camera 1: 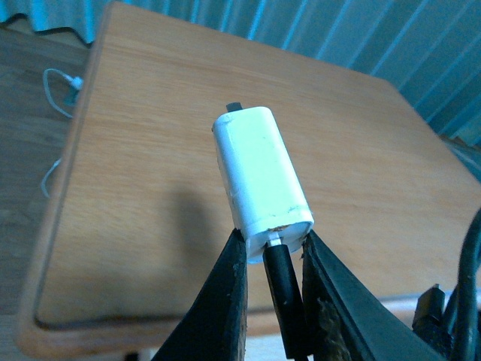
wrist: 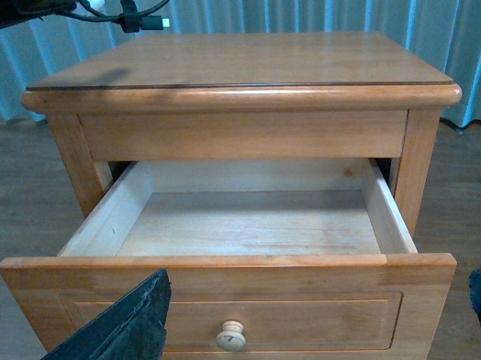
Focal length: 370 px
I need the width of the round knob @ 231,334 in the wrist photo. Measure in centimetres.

2.2

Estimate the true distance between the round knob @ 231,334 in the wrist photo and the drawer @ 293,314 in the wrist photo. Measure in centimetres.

5.5

